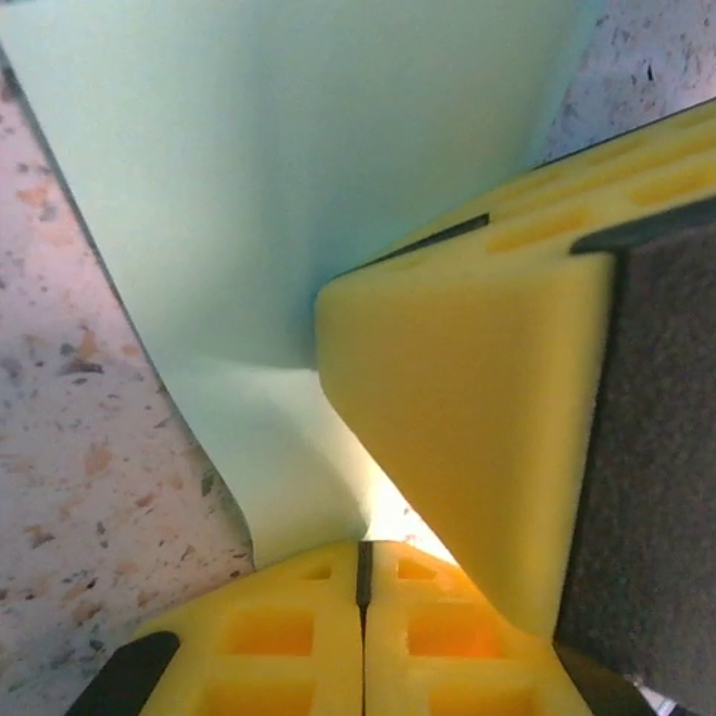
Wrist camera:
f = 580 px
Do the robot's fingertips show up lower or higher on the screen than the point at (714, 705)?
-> Higher.
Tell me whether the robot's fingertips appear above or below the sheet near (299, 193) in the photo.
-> Below.
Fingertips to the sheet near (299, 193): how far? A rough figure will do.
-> 6 centimeters.
